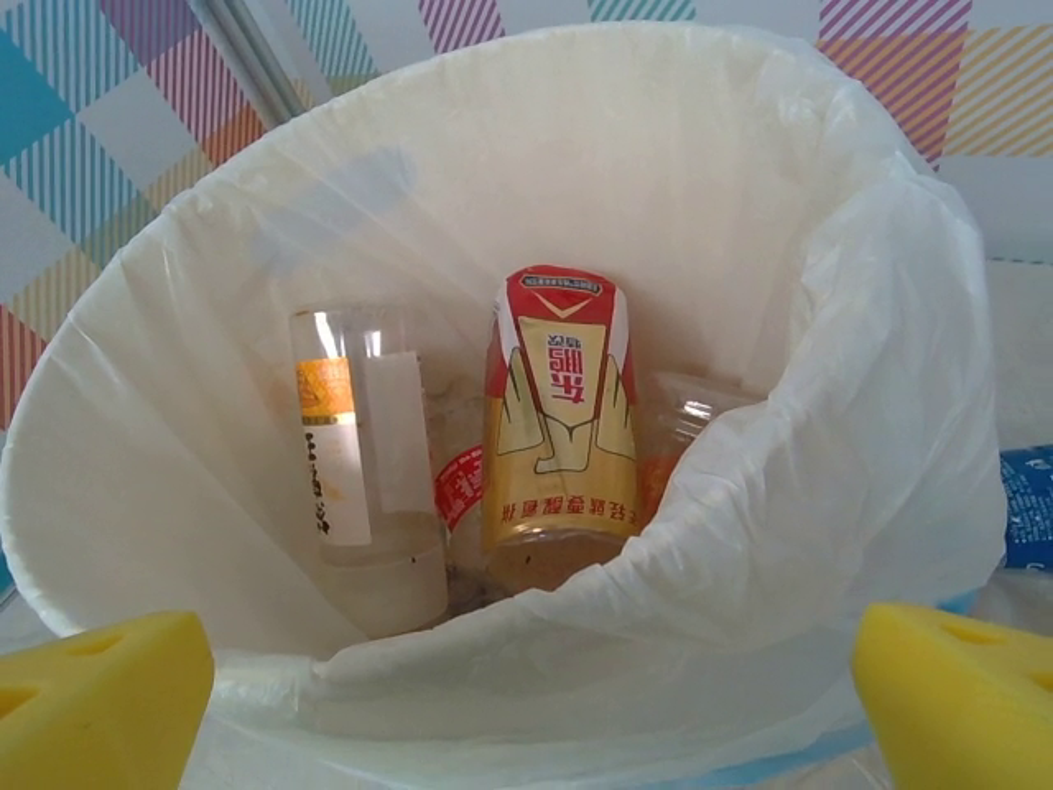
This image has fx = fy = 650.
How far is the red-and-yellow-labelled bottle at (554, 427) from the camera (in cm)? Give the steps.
Actual span ≈ 6.3 cm
Opposite edges: (484, 427), (635, 427)
Span in pixels = 635 - 484 = 151 px
Distance from the camera = focal length · actual span / span in pixels = 650 · 6.3 / 151 = 27.1 cm
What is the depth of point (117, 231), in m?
0.671
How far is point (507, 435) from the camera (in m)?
0.257
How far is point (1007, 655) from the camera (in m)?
0.071
